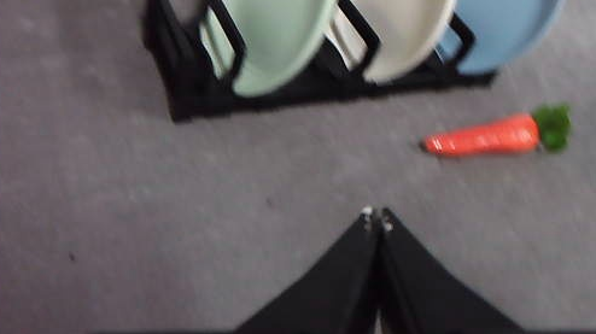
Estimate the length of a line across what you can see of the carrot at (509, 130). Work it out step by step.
Physical span ~ 15.3 cm
Opposite edges: (435, 134), (570, 127)
Span in the image = sqrt((570 - 435)**2 + (134 - 127)**2) = 135 px
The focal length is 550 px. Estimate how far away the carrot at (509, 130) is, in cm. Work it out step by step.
Depth = focal length * physical span / span in the image = 550 * 15.3 / 135 = 62.3 cm
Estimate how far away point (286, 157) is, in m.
0.505
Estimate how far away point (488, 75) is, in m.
0.691
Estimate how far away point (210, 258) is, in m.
0.408
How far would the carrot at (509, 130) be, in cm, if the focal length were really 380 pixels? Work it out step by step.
Depth = focal length * physical span / span in the image = 380 * 15.3 / 135 = 43.1 cm
